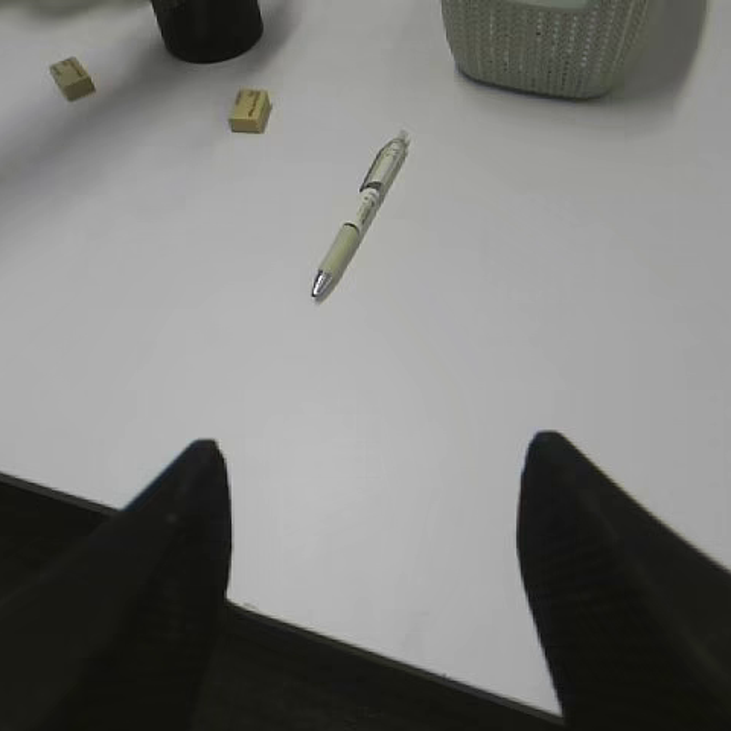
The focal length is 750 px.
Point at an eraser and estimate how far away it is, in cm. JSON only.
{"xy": [250, 114], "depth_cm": 50.2}
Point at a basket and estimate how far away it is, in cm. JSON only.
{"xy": [571, 49], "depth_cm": 46.3}
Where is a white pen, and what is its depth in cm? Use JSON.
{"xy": [389, 160], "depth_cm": 47.8}
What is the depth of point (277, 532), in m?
0.343
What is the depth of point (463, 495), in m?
0.346
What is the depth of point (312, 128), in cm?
50.6
